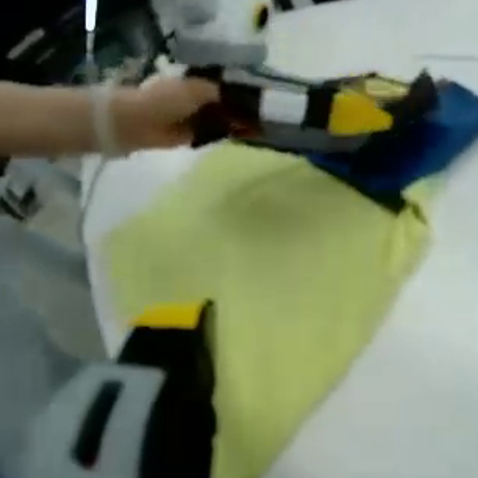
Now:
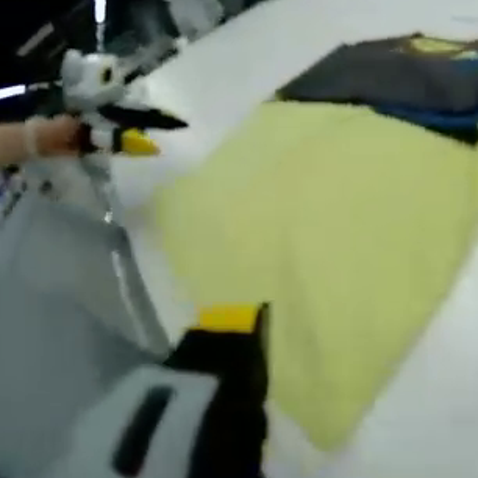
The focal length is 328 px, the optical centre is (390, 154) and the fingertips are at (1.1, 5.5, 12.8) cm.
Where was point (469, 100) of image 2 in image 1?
[398, 162]
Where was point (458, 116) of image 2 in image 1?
[385, 179]
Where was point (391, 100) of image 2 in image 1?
[326, 155]
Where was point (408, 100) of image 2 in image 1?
[342, 156]
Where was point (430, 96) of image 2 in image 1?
[363, 153]
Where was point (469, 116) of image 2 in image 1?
[395, 181]
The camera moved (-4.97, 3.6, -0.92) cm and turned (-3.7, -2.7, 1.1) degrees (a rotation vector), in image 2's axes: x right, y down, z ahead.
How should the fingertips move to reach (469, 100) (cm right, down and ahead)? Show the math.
Match in image 1: (398, 162)
Lens distortion: small
Corrected for the turn = (398, 162) rotated by (3.7, 2.7, -1.1) degrees = (413, 140)
Shift in x = 413 − 469 = -56 px
Pixels from centre = 413 − 390 = 23 px
Depth = (focal length × move right − pixels from centre × move ahead) / shift = (328 × (-4.97) − 23 × (-0.92)) / (-56) = (-1630.16 − (-21.16)) / (-56) = -1609 / (-56) = 28.7 cm
Right of the camera ≈ 7.2 cm
Down from the camera ≈ -4.9 cm
Offset = (right, down, depth) − fingertips = (7.2, -4.9, 28.7) − (1.1, 5.5, 12.8) = (6.1, -10.4, 15.9) cm
Between the fingers? no
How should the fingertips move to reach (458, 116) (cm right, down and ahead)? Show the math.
Match in image 1: (385, 179)
Lens distortion: small
Corrected for the turn = (385, 179) rotated by (3.7, 2.7, -1.1) degrees = (401, 158)
Shift in x = 401 − 458 = -57 px
Pixels from centre = 401 − 390 = 11 px
Depth = (focal length × move right − pixels from centre × move ahead) / shift = (328 × (-4.97) − 11 × (-0.92)) / (-57) = (-1630.16 − (-10.12)) / (-57) = -1620.04 / (-57) = 28.4 cm
Right of the camera ≈ 6.0 cm
Down from the camera ≈ -3.4 cm
Offset = (right, down, depth) − fingertips = (6.0, -3.4, 28.4) − (1.1, 5.5, 12.8) = (4.9, -8.9, 15.6) cm
Between the fingers? no
